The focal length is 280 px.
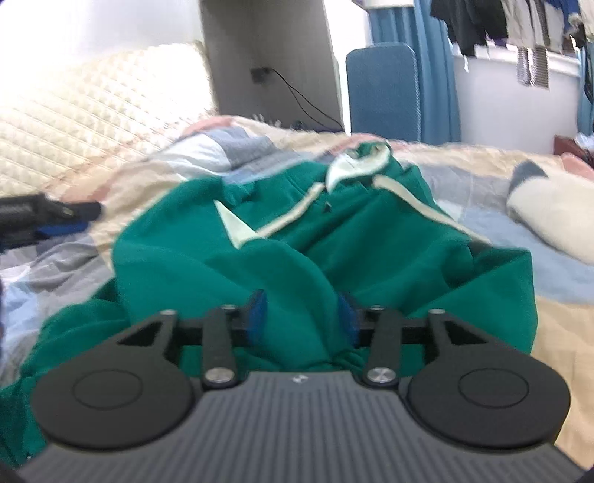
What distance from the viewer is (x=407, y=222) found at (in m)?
0.28

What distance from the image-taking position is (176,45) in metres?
0.89

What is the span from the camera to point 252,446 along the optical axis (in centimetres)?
3.7

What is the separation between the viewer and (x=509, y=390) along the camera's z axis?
4.1 cm

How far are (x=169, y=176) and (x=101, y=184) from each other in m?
0.20

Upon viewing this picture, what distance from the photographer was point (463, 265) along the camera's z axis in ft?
0.70

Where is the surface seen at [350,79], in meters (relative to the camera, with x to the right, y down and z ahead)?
(0.252, -0.779, 1.244)

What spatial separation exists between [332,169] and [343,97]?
1066 millimetres

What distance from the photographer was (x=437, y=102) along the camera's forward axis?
5.583 feet

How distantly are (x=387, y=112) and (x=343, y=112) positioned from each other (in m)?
0.24

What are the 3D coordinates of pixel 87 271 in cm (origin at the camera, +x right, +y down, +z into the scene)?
(-37.8, 6.9, 37.5)

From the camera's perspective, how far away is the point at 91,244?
1.382 ft

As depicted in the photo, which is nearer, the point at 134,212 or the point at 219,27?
the point at 134,212

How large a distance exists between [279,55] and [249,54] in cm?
17.0

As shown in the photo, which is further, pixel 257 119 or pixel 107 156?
pixel 257 119

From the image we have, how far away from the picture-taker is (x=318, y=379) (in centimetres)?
5.6

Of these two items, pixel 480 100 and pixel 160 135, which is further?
pixel 480 100
